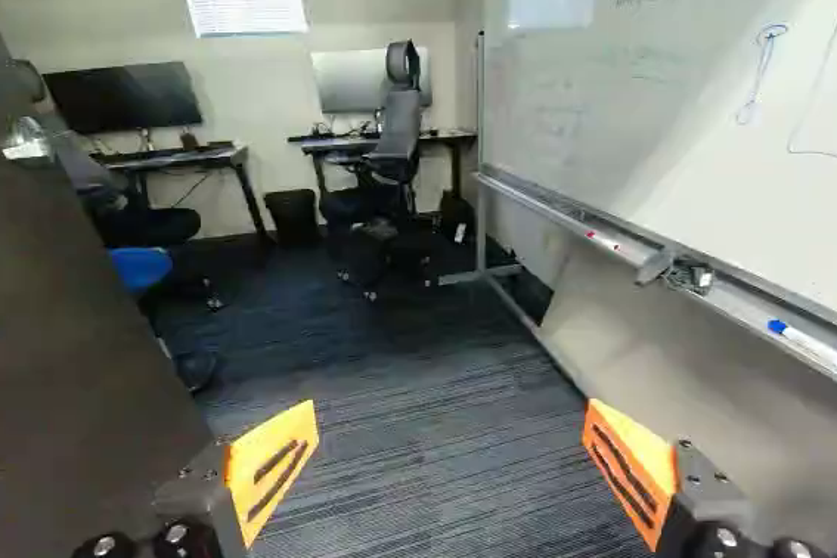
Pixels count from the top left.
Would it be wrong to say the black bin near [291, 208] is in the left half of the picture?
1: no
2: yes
1
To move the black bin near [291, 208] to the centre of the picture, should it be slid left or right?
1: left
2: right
2
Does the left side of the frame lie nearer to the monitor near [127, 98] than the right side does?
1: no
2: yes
2
